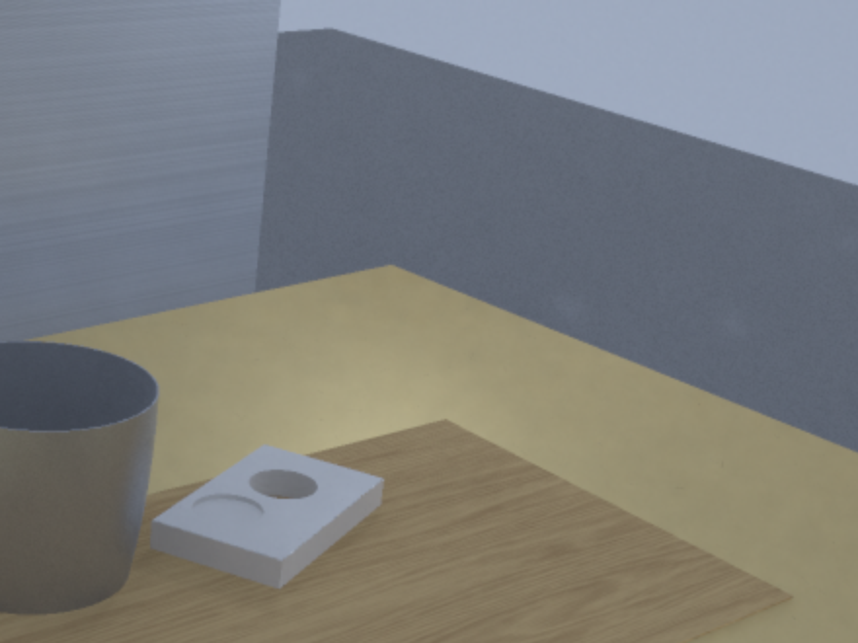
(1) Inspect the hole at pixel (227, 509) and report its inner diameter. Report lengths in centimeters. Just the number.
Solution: 4
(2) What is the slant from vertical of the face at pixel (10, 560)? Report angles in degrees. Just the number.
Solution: 7
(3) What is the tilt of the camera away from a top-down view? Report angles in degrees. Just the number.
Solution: 71
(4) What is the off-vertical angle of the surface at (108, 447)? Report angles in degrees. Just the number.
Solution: 1
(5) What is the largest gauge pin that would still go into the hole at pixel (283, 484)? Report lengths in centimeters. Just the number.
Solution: 4
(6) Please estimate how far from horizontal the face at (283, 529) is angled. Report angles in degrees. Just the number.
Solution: 0
